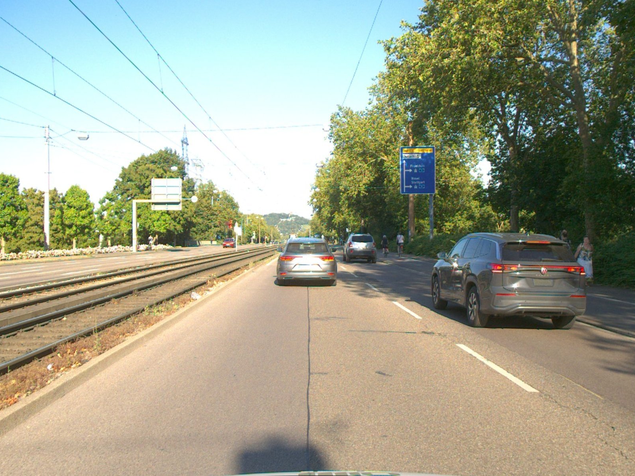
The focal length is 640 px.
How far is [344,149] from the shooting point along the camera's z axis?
5795 centimetres

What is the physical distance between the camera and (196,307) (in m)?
13.2

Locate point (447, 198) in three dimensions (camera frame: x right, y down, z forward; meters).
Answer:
(13.42, -3.88, 66.18)

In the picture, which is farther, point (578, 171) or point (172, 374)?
point (578, 171)

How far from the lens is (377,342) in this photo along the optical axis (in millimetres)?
9336

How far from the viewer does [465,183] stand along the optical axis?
190 ft

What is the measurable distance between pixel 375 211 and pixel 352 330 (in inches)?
2525

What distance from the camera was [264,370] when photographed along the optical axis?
737 centimetres

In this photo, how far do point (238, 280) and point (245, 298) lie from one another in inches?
212

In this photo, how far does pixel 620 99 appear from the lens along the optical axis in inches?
750

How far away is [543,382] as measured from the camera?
695 centimetres

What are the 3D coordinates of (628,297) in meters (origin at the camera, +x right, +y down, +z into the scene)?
(7.65, 1.39, 15.79)

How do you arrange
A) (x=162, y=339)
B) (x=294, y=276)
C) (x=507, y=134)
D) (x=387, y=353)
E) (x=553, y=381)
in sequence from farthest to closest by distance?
1. (x=507, y=134)
2. (x=294, y=276)
3. (x=162, y=339)
4. (x=387, y=353)
5. (x=553, y=381)

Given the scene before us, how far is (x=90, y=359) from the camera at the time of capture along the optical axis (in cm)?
788

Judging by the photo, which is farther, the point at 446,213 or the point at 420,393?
the point at 446,213

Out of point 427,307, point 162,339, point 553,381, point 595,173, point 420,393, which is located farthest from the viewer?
point 595,173

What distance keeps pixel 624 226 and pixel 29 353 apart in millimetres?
18849

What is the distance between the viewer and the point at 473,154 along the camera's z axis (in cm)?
5869

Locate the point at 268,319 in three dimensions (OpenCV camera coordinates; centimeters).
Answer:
(-89, 141, 1165)

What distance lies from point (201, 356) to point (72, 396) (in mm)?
2261

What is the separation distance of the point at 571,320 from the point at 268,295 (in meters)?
7.91

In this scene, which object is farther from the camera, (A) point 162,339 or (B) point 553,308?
(B) point 553,308

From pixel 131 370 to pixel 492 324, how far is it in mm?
5997
